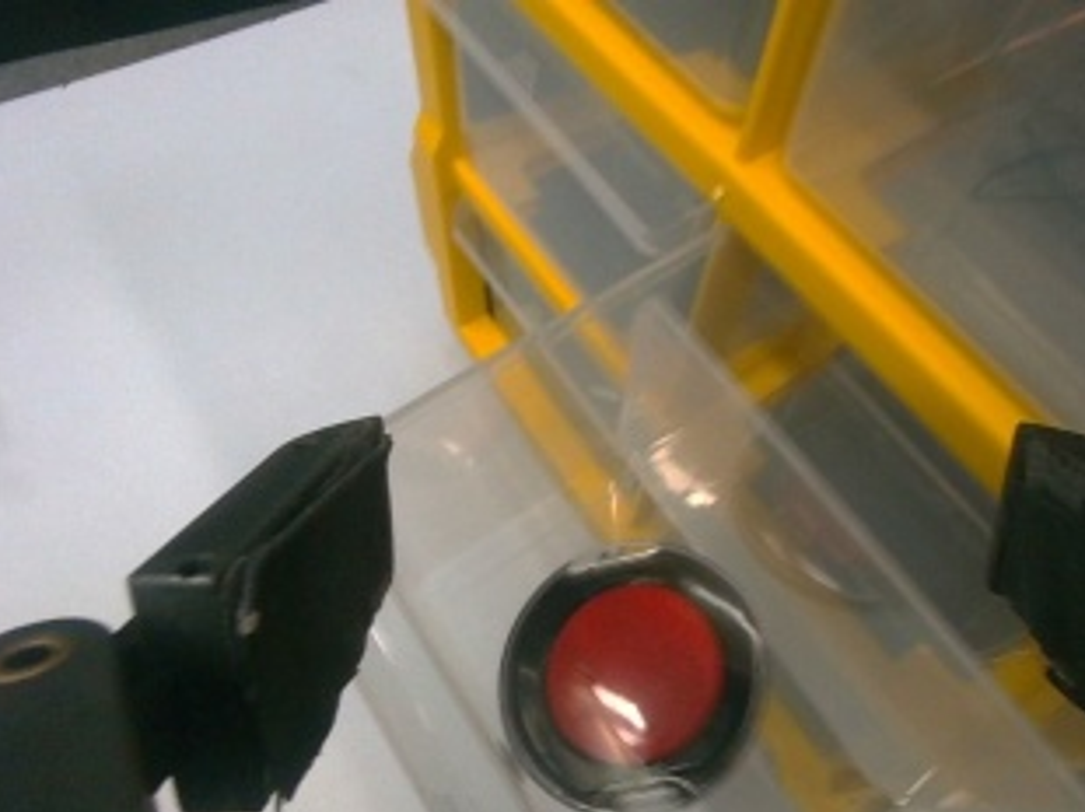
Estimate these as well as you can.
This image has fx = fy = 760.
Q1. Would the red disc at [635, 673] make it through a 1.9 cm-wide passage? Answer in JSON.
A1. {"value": false}

